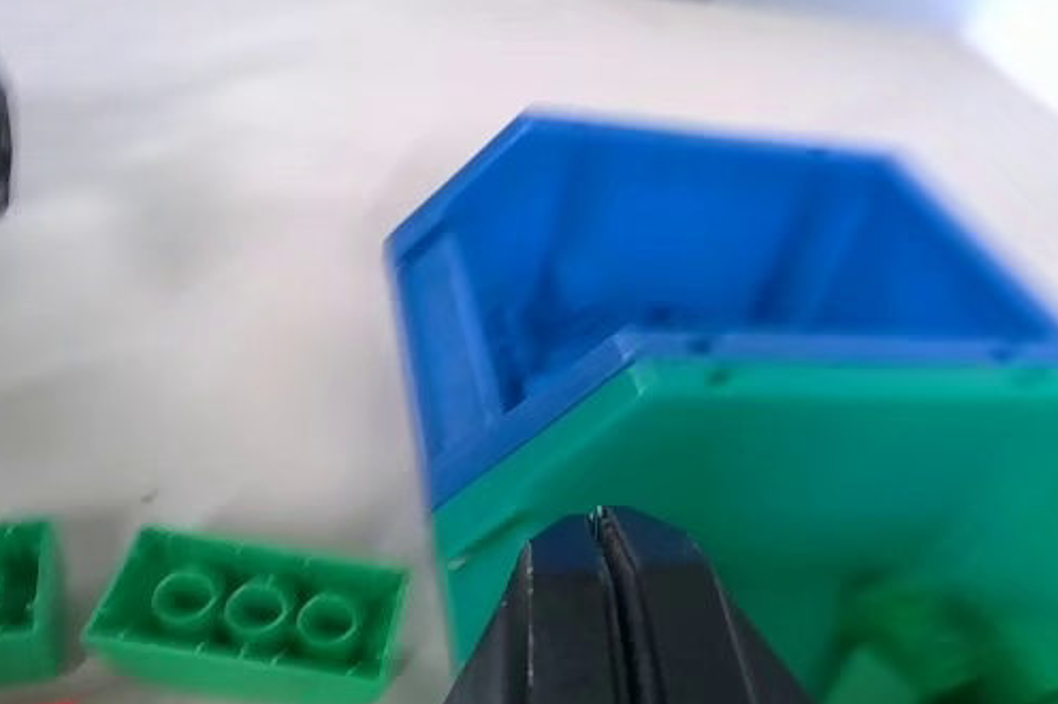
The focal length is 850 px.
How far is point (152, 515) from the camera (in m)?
0.22
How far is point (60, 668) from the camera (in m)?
0.18
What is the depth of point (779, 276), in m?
0.30
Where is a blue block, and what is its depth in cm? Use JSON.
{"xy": [589, 248], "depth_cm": 27.7}
